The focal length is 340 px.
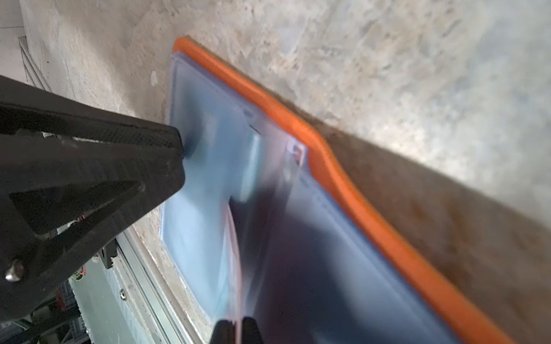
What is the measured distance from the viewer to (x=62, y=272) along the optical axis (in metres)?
0.112

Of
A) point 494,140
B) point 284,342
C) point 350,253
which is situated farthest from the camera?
point 284,342

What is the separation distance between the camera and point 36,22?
35.1 cm

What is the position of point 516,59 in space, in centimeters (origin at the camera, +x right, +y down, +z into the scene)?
(3.7, -1.7, 5.8)

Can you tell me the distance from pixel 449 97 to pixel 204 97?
7.9 centimetres

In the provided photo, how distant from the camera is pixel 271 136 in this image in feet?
0.321

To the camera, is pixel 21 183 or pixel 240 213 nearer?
pixel 21 183

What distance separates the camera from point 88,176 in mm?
100

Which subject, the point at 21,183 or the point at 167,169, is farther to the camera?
the point at 167,169

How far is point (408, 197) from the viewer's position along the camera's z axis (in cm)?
7.8

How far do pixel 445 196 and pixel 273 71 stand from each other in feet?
0.170

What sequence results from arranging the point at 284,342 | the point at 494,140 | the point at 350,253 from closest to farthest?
the point at 494,140 → the point at 350,253 → the point at 284,342

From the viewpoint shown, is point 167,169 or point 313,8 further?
point 167,169

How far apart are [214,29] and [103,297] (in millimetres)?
399

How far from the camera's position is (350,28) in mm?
76

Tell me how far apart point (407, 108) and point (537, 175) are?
0.023 metres

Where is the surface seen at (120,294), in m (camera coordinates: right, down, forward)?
(-0.140, 0.102, 0.296)

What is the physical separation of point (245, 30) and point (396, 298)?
0.252 ft

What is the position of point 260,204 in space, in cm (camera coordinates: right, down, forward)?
(-0.6, 0.9, 10.7)

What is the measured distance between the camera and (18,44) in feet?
1.582

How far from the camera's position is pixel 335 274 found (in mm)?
89

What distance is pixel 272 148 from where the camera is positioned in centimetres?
9.8

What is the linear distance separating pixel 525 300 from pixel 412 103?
38 mm
